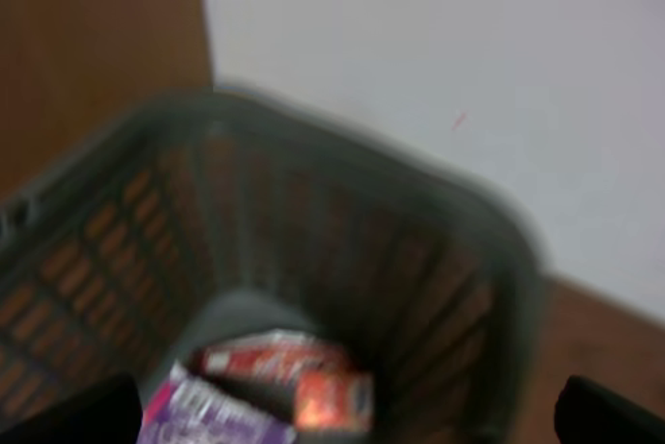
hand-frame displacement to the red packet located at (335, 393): Left by 0.010 m, down by 0.241 m, forward by 0.242 m
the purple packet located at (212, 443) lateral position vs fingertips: Left by 0.110 m
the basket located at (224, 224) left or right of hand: Left
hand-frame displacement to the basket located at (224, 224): Left by 0.113 m, down by 0.092 m, forward by 0.303 m
